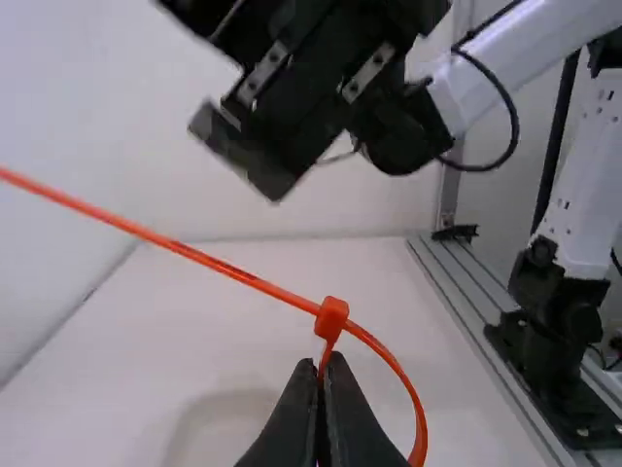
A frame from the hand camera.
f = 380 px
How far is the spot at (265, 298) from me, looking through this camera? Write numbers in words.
seventy-one centimetres
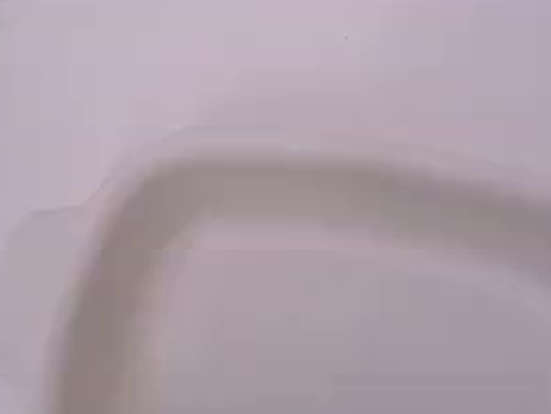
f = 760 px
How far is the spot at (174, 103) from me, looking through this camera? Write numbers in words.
thirty-one centimetres
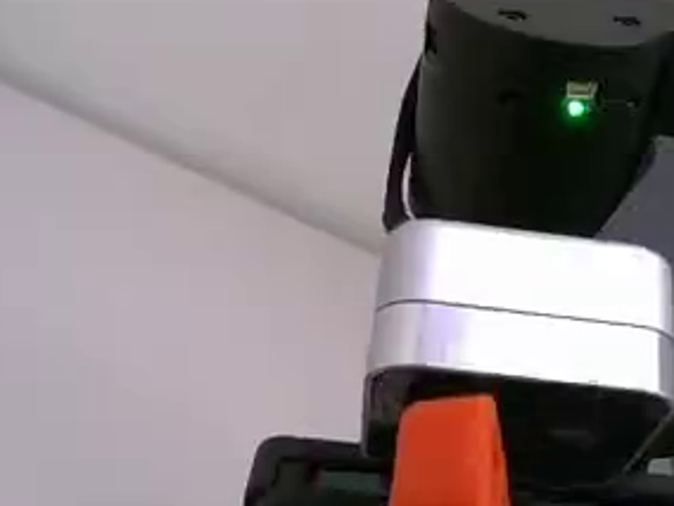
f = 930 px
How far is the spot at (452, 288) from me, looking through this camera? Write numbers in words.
twelve centimetres
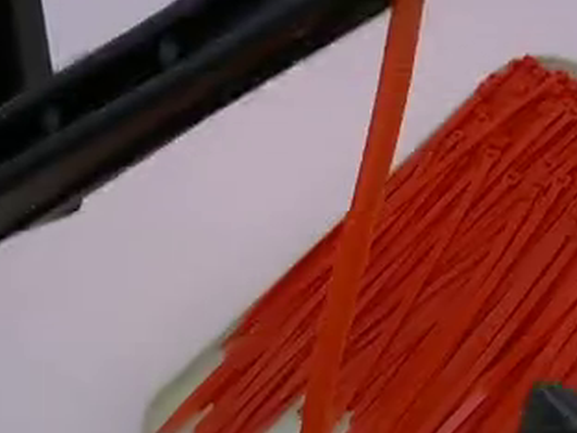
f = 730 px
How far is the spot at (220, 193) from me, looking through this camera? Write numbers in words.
fifty-seven centimetres
